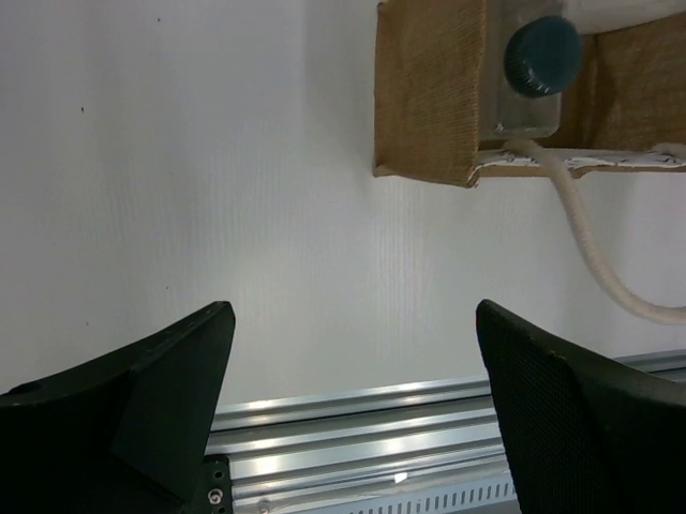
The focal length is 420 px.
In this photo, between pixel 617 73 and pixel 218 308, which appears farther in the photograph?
pixel 617 73

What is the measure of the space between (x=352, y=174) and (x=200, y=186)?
12.7 cm

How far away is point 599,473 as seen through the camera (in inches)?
2.88

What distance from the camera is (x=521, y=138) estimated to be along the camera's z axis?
0.743ft

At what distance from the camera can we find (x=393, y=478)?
1.468ft

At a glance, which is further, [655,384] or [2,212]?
[2,212]

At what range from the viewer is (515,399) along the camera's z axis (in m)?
0.113

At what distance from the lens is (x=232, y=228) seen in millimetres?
354

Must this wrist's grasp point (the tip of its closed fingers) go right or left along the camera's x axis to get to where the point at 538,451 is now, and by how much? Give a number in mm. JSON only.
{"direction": "right", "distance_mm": 44}

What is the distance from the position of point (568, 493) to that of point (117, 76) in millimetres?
364

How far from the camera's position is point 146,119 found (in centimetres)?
32.1

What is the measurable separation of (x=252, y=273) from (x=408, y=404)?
0.215 meters

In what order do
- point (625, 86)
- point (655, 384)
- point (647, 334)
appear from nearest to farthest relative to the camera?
point (655, 384) → point (625, 86) → point (647, 334)

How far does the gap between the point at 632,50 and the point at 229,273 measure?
382 millimetres

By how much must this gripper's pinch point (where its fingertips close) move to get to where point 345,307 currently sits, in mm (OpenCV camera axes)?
(-4, 28, 244)

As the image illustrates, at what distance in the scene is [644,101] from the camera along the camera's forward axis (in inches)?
12.52

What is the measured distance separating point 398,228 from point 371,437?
0.717 feet

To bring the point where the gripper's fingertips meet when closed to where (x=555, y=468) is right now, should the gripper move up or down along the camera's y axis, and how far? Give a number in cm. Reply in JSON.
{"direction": "down", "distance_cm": 2.7}

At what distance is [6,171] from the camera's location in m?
0.307

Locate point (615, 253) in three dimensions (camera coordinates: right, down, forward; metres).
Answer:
(0.292, -0.005, 0.453)

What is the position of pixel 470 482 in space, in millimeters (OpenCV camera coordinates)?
(138, 256, 473)

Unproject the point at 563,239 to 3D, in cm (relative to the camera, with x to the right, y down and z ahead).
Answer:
(22.4, -1.9, 43.3)

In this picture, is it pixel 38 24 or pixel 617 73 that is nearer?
pixel 38 24

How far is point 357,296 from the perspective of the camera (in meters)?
0.394

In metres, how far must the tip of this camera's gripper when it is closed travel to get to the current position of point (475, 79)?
0.141

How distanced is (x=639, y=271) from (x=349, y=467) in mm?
385

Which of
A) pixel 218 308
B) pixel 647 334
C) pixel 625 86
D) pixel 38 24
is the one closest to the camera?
pixel 218 308
